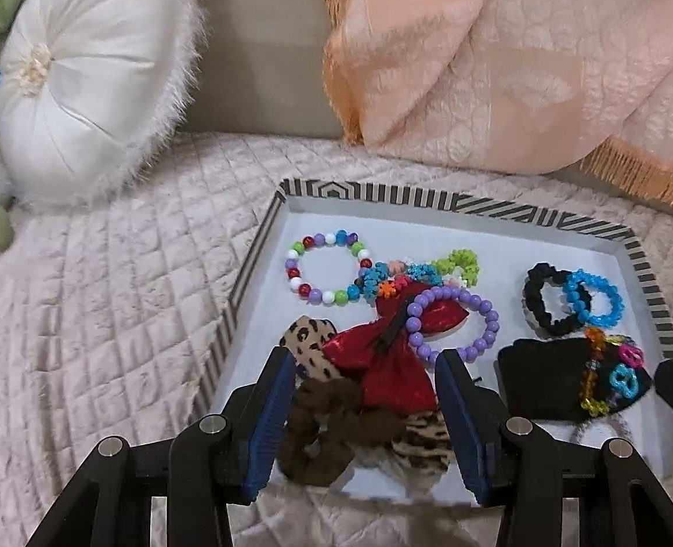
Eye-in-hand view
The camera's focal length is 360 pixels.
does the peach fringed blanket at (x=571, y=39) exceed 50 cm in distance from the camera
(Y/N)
N
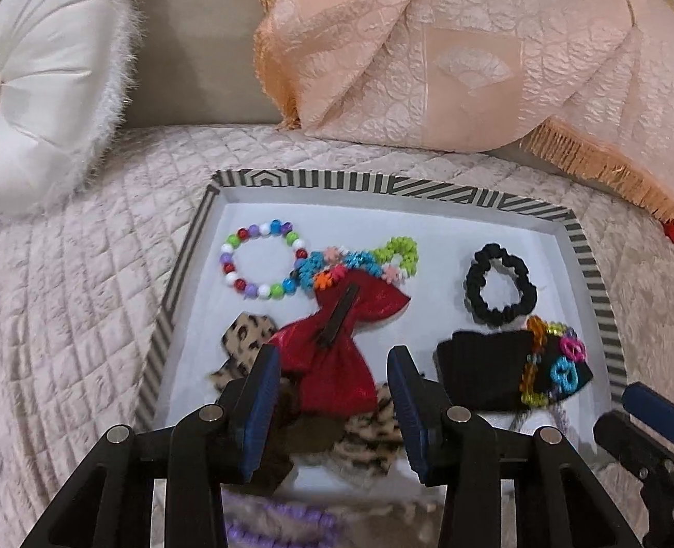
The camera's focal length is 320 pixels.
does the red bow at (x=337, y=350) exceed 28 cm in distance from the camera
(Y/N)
N
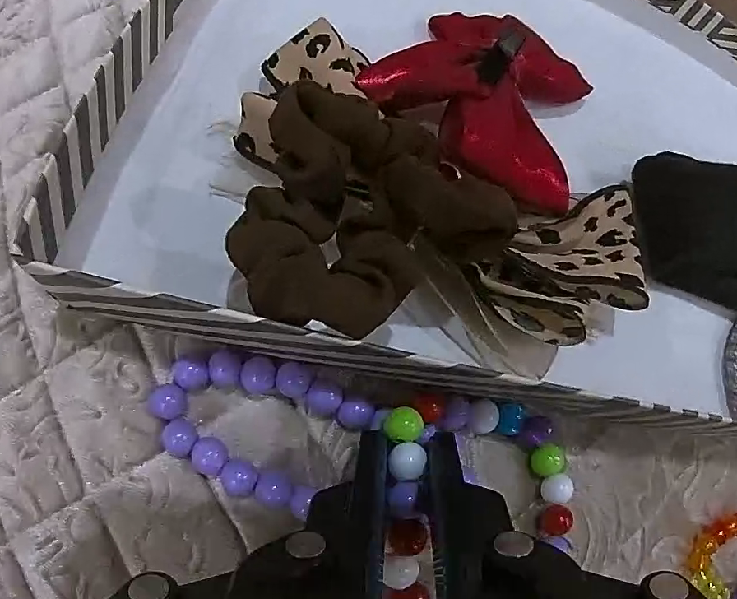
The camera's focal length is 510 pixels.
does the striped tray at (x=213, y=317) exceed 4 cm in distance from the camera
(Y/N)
Y
